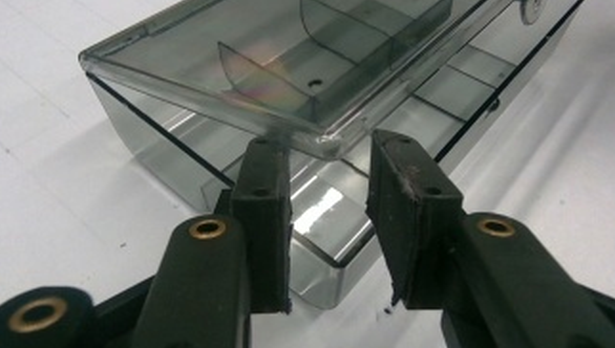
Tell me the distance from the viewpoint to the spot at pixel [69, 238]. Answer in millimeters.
160
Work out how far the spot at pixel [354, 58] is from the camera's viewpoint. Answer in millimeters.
231
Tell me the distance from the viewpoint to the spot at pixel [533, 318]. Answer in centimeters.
5.5
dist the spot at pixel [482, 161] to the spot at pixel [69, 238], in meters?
0.179
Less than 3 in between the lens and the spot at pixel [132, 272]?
no
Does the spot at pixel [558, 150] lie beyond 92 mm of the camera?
yes
